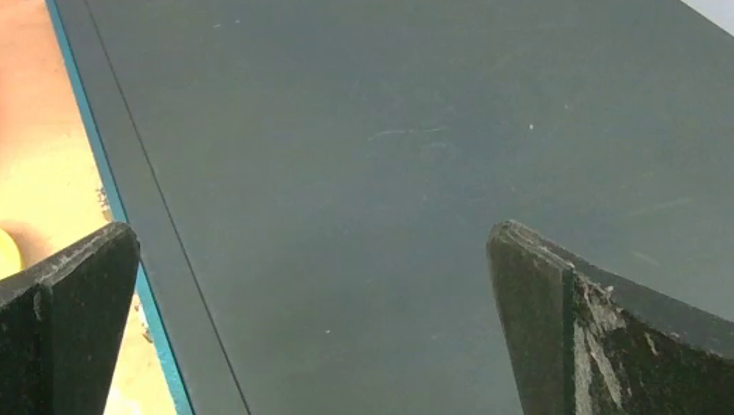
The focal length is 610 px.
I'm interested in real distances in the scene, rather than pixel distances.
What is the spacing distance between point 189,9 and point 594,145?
0.210 m

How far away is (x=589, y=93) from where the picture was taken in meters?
0.275

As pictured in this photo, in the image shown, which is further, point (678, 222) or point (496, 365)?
point (678, 222)

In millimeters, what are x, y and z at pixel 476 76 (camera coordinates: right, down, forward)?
(50, -60, 281)

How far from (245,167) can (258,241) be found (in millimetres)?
37

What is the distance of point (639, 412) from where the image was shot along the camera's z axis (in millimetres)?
83

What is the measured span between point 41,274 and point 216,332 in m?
0.110

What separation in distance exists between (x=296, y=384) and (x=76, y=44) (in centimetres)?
21.0

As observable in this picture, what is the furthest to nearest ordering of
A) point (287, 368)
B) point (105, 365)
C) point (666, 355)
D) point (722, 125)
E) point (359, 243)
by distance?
point (722, 125) > point (359, 243) > point (287, 368) > point (105, 365) > point (666, 355)

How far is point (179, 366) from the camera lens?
19.9cm

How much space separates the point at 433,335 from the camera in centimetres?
20.7

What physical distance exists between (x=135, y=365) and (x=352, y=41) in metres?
0.177

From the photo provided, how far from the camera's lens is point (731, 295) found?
0.716 feet

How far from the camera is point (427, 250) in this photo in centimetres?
22.6

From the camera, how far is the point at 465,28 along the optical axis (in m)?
0.301

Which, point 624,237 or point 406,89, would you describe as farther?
point 406,89

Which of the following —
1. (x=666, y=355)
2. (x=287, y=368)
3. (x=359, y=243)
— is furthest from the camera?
(x=359, y=243)

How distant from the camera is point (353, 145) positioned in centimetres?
25.5

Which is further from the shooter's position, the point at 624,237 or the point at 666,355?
the point at 624,237

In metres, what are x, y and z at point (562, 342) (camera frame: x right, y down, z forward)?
(0.032, 0.022, 0.106)

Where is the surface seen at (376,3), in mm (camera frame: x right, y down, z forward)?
(4, -106, 312)

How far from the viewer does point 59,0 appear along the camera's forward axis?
0.314m
